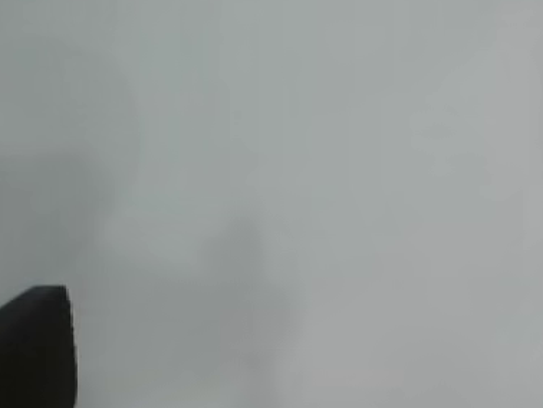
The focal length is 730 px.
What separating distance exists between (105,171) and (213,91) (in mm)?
85

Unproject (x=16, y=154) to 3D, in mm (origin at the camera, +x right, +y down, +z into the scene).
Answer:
(-150, -30, 445)

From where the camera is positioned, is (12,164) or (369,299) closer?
(369,299)

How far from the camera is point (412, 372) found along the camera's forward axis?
13.57 inches

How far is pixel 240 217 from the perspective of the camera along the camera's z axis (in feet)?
1.33

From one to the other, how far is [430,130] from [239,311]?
0.517 feet

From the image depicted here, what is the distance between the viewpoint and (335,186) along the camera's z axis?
411 millimetres

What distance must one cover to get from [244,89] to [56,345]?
0.36 meters

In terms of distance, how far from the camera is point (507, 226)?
38.6cm

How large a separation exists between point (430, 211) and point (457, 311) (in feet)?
0.20

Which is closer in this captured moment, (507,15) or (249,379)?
(249,379)

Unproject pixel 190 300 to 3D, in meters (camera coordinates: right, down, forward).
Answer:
(-0.040, 0.048, 0.377)

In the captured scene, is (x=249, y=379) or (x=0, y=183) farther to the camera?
(x=0, y=183)

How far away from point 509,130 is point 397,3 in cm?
13.3

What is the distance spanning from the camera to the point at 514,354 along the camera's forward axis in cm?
34.5

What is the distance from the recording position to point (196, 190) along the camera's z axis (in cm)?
41.8

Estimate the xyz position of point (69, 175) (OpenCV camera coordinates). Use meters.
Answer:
(-0.115, -0.017, 0.432)

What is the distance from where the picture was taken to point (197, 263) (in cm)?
38.9

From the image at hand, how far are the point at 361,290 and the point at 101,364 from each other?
0.422 ft

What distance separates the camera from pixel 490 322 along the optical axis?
0.35 meters

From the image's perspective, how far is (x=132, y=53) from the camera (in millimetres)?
491
